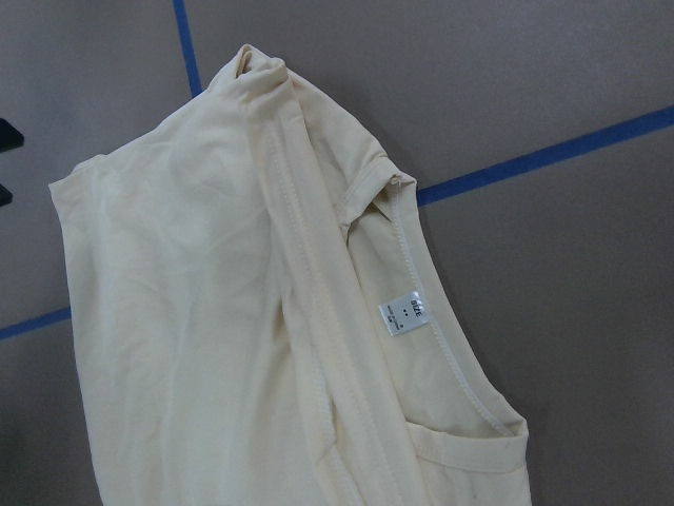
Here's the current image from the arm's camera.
Tell me how far into the scene pixel <20, 34> sits, measured from the camera.
a. 18.0 in
b. 35.4 in
Answer: a
I want to know how far pixel <440, 146> is from the camera.
a. 11.6 in
b. 16.9 in
Answer: a
checking depth order, pixel <134, 237> or pixel <526, 266> nearer the camera?
a. pixel <526, 266>
b. pixel <134, 237>
Answer: a
Where along the depth axis is pixel <157, 322>, counting from the camera?
a. 20.3 in
b. 14.4 in
c. 10.2 in
d. 28.6 in
Answer: b
